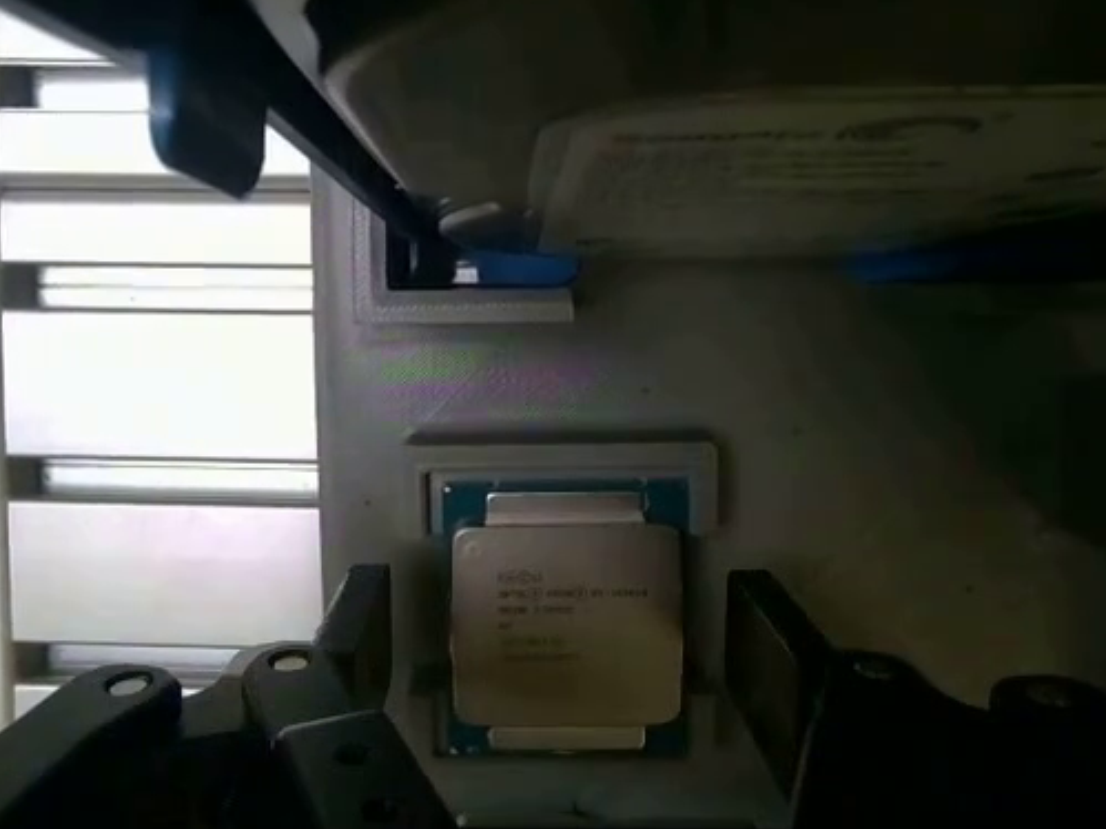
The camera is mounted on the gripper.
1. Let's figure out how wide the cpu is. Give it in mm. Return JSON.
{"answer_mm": 42}
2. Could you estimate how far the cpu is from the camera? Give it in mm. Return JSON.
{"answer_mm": 159}
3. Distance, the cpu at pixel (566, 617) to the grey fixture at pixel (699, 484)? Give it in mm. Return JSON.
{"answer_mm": 34}
